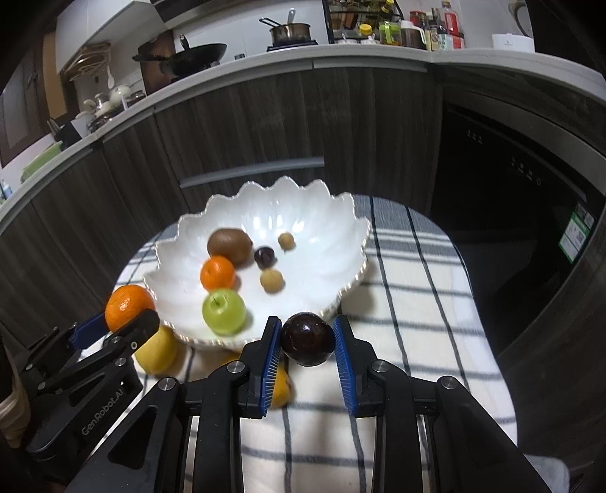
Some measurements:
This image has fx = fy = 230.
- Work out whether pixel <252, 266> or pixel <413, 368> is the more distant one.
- Pixel <252, 266>.
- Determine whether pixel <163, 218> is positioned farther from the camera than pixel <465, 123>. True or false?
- True.
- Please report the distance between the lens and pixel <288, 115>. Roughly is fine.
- 64 cm.
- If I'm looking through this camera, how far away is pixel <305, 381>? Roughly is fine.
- 21 cm.
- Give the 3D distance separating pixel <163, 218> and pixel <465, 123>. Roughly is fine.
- 122 cm.
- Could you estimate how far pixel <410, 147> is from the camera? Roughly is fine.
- 67 cm.
